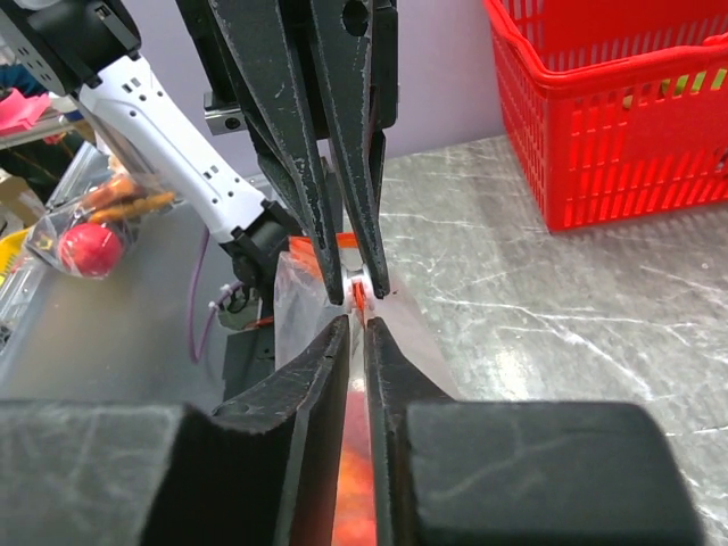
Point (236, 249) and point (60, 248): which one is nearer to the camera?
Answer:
Point (236, 249)
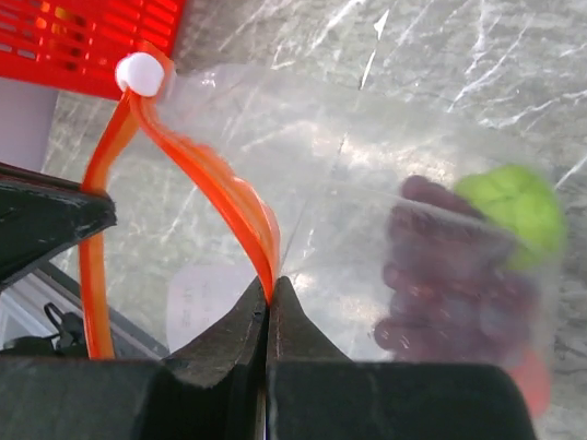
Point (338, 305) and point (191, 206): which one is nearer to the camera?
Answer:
Point (338, 305)
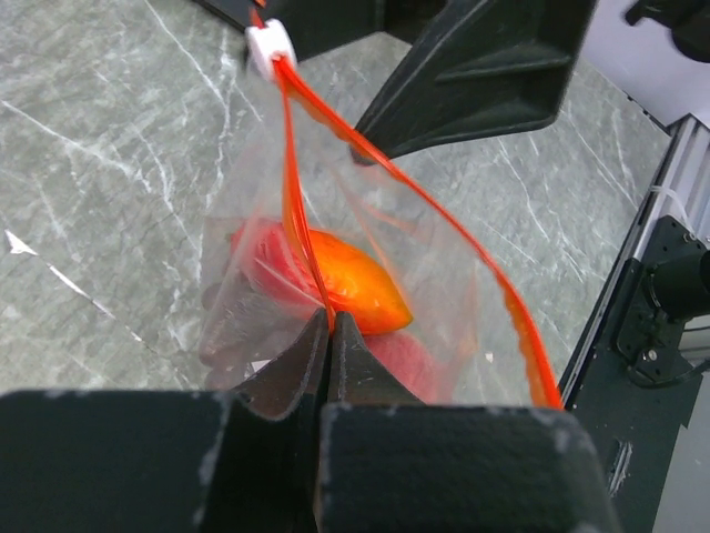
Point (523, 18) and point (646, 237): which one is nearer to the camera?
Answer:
Point (523, 18)
